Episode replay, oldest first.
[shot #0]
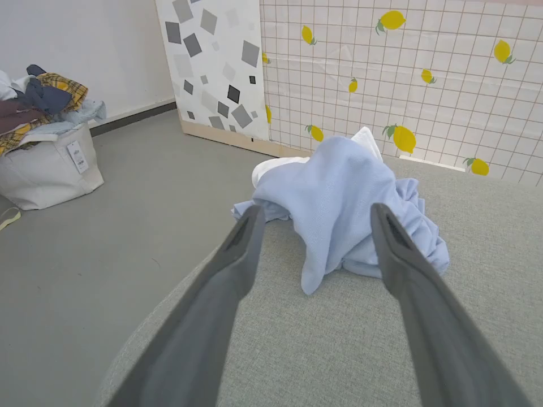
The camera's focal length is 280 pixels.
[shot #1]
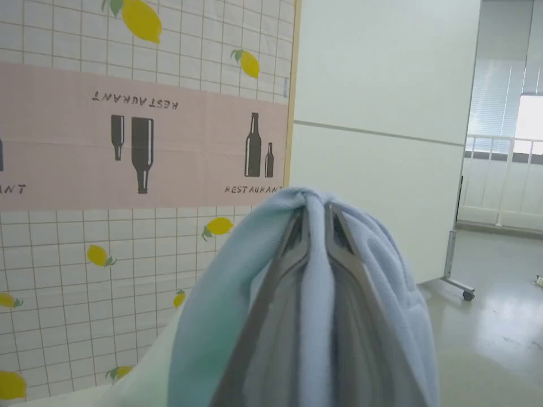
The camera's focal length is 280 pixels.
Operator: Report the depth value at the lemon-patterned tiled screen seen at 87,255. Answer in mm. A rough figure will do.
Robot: 725
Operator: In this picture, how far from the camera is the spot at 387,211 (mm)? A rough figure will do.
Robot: 1192
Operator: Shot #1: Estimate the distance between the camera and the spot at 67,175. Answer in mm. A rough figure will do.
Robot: 679
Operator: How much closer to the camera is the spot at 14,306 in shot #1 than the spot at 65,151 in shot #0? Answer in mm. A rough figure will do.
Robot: 368
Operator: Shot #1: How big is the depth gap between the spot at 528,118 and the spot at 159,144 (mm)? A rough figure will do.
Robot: 1851
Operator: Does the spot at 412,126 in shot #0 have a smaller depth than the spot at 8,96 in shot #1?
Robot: no
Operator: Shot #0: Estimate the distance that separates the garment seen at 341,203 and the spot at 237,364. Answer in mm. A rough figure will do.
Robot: 157
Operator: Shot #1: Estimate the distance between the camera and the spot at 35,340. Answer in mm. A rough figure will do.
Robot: 721
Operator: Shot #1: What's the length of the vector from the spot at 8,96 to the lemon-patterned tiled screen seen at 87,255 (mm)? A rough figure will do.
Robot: 382
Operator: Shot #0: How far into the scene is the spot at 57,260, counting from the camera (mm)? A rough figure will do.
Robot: 919
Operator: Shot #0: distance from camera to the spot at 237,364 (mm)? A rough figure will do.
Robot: 228
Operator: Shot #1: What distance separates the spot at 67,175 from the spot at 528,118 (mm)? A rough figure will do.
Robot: 3838
